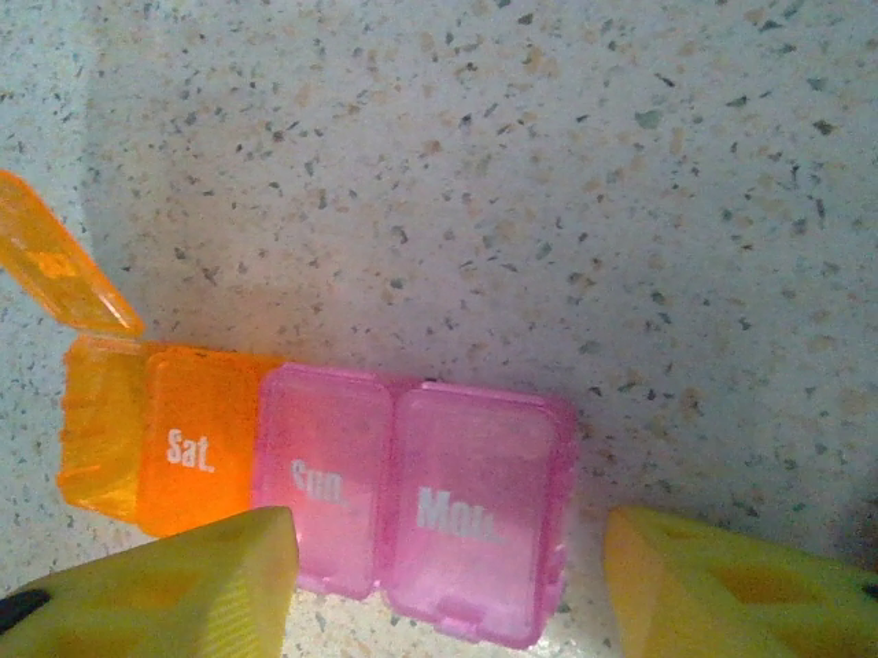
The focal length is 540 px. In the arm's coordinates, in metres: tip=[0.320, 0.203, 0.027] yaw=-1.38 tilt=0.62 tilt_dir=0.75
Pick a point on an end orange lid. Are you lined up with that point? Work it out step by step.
End orange lid: at (41, 254)
Where the gripper would land, going straight down: (449, 533)
Error right in the image ≈ -0.080 m
Error up in the image ≈ 0.052 m
Image right, in the arm's axes = (cos(yaw), sin(yaw)) = (cos(-1.38), sin(-1.38)) = (0.190, -0.982)
Image up, in the arm's axes = (-sin(yaw), cos(yaw)) = (0.982, 0.190)
Move = error right × image right + error up × image up = -0.080 × (0.190, -0.982) + 0.052 × (0.982, 0.190) = (0.036, 0.088) m
Target = tip + move = (0.320, 0.203) + (0.036, 0.088) = (0.356, 0.291) m
Distance to move = √(0.036² + 0.088²) = 0.095 m
Lined up (within 0.02 m)? 0.095 ≥ 0.02, so no
